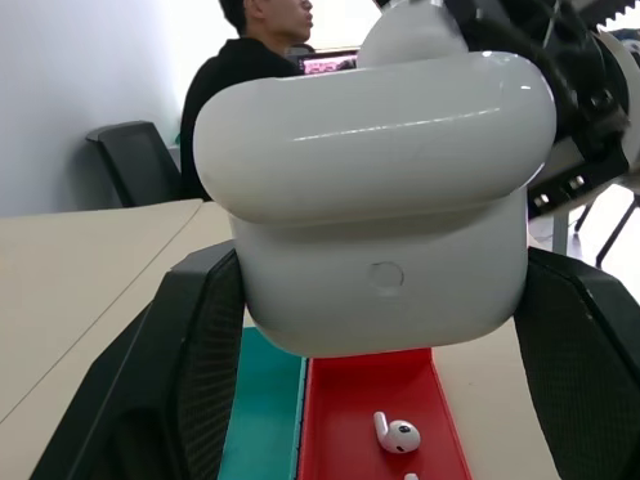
How far does the white case @ (377, 205) lie from the point of view of this shot?
[A] 7.6 cm [B] 3.5 cm
A
At what distance from the camera does pixel (340, 233) appear?
[A] 12.1 cm [B] 8.3 cm
B
Less than 60 cm between the lens and pixel (251, 5)?
[A] No [B] Yes
A
How far does pixel (227, 364) lie from the point of view of this shot?
[A] 22.3 cm [B] 36.6 cm [C] 13.6 cm [D] 8.3 cm
D
Can you tell how far pixel (402, 182) is from the camera?
[A] 7.3 cm [B] 4.7 cm
A
